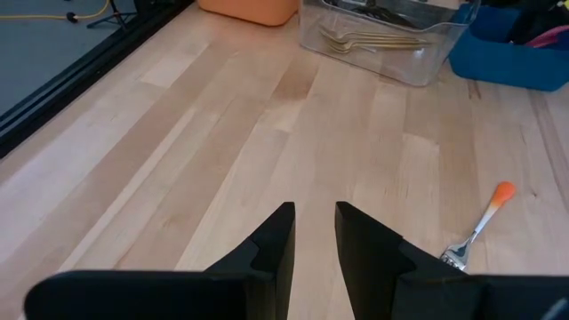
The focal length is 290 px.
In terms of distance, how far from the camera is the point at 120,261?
25.9 cm

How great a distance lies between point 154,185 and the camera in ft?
1.015

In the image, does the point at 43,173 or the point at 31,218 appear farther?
the point at 43,173

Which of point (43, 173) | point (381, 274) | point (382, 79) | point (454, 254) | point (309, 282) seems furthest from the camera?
point (382, 79)

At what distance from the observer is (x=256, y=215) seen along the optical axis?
0.970ft

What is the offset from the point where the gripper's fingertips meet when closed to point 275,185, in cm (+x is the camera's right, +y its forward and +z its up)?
(-2.3, 21.0, -0.6)

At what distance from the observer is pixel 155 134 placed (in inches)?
13.86

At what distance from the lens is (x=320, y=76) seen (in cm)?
44.7

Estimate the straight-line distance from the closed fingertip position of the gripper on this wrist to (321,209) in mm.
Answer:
200

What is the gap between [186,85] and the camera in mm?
411

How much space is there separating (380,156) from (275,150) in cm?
13.1

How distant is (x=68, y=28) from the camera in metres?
2.012

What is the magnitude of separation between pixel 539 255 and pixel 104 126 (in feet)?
1.662

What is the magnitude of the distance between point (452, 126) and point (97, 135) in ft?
1.518

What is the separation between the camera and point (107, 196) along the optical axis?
0.298 meters

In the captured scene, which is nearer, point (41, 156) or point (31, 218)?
point (31, 218)

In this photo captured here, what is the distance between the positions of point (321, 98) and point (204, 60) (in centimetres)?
19.4

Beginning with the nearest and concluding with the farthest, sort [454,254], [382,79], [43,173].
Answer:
[454,254] < [43,173] < [382,79]

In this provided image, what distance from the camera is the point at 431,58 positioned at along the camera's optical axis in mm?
408

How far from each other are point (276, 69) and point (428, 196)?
284 millimetres

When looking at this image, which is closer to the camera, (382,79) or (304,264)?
(304,264)

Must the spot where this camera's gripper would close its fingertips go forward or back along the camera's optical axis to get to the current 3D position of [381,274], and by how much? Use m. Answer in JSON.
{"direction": "back", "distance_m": 0.045}

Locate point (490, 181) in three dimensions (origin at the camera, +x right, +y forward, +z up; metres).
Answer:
(0.244, 0.343, -0.023)

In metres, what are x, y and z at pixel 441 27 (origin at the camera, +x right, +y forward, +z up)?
(0.201, 0.370, 0.176)

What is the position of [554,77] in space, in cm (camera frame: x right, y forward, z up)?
(41.0, 43.7, 13.0)

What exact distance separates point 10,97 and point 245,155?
1946 millimetres

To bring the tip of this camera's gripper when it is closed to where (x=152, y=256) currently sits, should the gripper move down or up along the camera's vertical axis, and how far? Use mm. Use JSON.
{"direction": "down", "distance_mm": 67}
